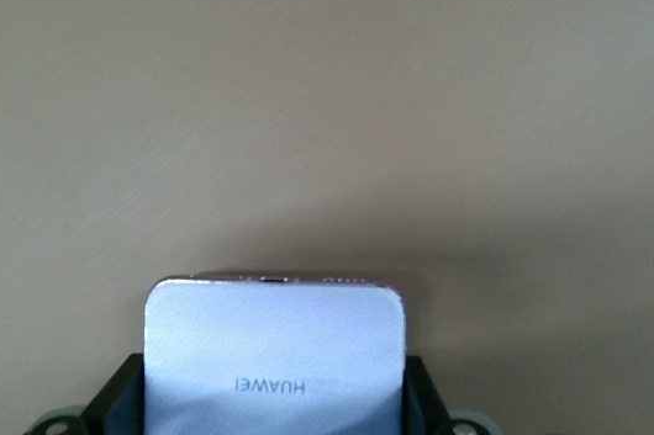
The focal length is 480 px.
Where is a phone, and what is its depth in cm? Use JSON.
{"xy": [274, 374], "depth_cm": 13.1}
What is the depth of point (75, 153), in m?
0.164
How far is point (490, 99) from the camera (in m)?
0.164
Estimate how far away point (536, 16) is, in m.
0.166
